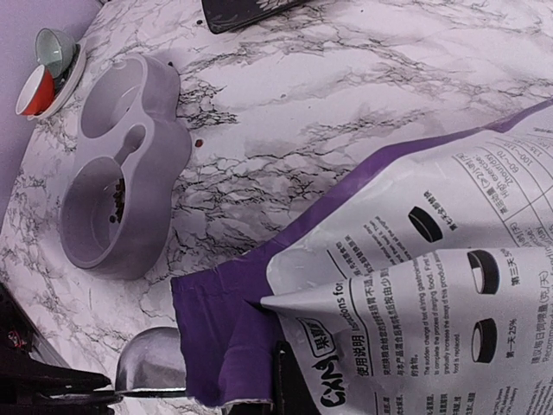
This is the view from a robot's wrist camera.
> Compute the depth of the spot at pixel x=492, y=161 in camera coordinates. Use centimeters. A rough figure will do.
9
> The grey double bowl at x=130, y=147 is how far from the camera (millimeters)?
302
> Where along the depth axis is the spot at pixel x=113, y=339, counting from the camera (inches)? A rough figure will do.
12
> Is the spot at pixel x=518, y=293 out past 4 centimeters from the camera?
Yes.
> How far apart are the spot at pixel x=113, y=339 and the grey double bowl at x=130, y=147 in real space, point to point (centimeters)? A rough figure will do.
23
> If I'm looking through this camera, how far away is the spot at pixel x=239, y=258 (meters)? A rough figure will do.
0.15
